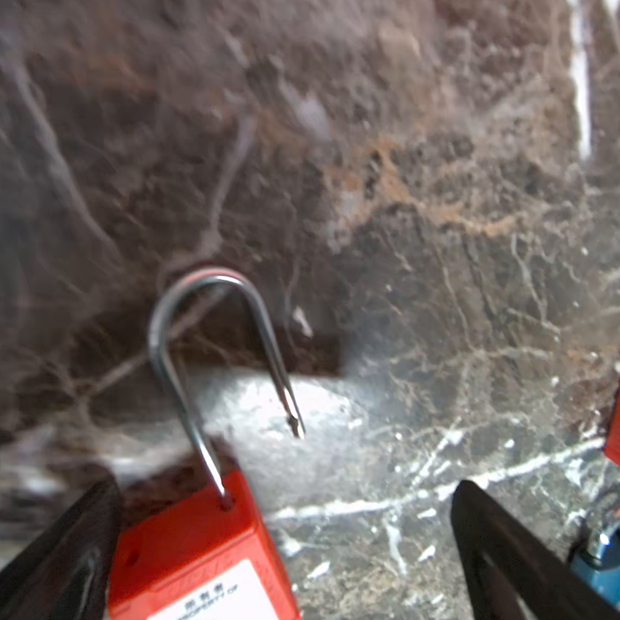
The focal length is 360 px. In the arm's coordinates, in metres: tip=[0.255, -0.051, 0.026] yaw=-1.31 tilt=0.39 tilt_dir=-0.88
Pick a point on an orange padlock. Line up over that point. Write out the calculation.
Orange padlock: at (197, 572)
Going straight down, the gripper lands at: (258, 456)
Offset right in the picture ≈ -0.021 m
Offset up in the picture ≈ -0.010 m
Picture right, in the arm's axes = (cos(yaw), sin(yaw)) = (cos(-1.31), sin(-1.31)) = (0.258, -0.966)
Picture up, in the arm's axes = (-sin(yaw), cos(yaw)) = (0.966, 0.258)
Move = offset right × picture right + offset up × picture up = -0.021 × (0.258, -0.966) + (-0.010) × (0.966, 0.258) = (-0.015, 0.018) m
Target = tip + move = (0.255, -0.051) + (-0.015, 0.018) = (0.240, -0.033) m
Length of the move = √((-0.015)² + 0.018²) = 0.023 m
Lined up before the move (within 0.02 m)? 0.023 ≥ 0.02, so no
